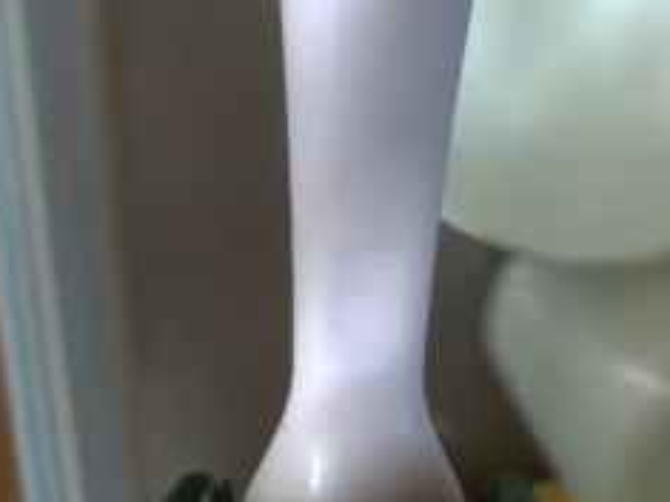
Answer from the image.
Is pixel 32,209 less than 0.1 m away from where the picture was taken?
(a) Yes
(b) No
(b)
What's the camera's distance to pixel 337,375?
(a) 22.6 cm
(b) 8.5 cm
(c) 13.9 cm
(b)
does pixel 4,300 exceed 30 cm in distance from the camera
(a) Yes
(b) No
(b)
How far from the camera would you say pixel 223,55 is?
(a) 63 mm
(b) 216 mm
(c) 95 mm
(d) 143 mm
(b)
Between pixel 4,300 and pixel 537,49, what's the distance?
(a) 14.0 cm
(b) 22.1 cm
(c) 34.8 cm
(a)
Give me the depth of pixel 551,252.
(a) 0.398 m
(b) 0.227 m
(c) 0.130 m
(b)
